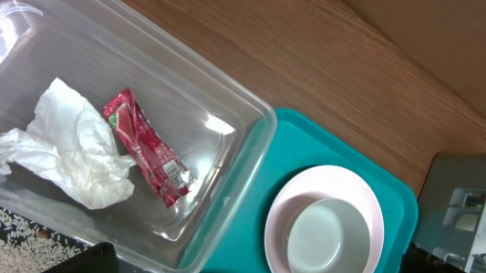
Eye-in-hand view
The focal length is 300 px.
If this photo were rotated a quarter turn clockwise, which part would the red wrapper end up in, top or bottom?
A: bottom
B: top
B

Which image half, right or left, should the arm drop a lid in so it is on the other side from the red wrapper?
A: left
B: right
B

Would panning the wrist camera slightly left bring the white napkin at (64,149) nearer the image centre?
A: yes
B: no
A

